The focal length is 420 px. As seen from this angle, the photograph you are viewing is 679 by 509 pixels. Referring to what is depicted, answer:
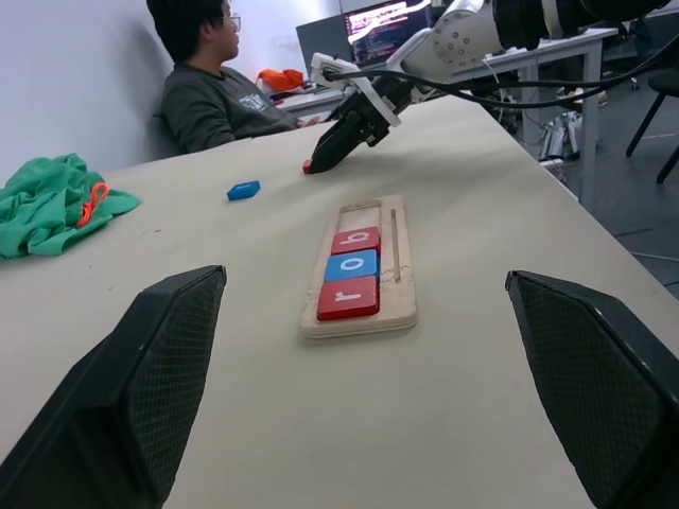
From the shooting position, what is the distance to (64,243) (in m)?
0.439

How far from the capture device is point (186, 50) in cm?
111.0

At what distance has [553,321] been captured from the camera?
8.2 centimetres

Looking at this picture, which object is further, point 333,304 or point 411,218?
point 411,218

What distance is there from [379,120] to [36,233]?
1.230ft

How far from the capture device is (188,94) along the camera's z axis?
997 mm

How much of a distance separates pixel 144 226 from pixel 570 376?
449 millimetres

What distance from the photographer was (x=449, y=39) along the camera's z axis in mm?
382

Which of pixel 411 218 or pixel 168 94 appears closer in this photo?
pixel 411 218

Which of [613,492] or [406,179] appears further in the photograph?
[406,179]

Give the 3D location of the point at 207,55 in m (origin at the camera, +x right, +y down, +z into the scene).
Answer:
(-0.360, -0.549, 1.134)

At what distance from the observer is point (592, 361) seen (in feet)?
0.227

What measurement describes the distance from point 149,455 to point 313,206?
0.320m

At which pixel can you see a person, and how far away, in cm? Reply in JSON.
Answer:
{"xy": [218, 83], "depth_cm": 109.0}

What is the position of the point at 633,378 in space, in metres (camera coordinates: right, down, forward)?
(0.043, 0.018, 0.061)

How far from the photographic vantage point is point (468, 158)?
0.381 m

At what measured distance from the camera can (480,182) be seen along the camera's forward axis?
336mm

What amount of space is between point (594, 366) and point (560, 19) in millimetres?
351
